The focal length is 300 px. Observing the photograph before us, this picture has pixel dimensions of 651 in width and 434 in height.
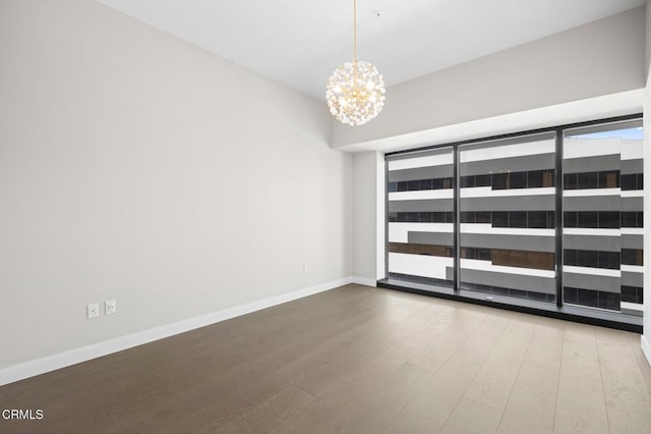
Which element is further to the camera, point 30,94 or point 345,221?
point 345,221

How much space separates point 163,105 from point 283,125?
1.57 meters

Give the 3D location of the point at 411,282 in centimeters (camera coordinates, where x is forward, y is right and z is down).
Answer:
(492, 143, 109)

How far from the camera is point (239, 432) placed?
5.37 feet

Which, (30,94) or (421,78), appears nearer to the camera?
(30,94)

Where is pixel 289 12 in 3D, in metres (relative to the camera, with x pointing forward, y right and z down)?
(2.70, -0.33, -1.87)

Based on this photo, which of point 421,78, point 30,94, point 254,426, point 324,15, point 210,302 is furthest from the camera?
point 421,78

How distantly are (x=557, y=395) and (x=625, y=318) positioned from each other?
6.58 feet

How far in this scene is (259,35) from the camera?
3025mm

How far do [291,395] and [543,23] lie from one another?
390cm

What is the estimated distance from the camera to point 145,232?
2.81 m

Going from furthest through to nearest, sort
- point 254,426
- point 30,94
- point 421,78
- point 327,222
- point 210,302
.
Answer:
1. point 327,222
2. point 421,78
3. point 210,302
4. point 30,94
5. point 254,426

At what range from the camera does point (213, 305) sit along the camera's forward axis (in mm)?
3336

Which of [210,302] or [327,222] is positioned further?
[327,222]

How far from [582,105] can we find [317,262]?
367cm

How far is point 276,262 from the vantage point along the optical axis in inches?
158

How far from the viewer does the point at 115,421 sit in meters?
1.73

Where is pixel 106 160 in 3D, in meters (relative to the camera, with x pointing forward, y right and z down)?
(2.58, -1.91, -0.49)

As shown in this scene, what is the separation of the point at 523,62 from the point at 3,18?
453 cm

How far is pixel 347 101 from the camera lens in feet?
7.29

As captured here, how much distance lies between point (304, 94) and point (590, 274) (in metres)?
4.36

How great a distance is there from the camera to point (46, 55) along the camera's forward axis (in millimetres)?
2295

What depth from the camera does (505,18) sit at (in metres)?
2.76
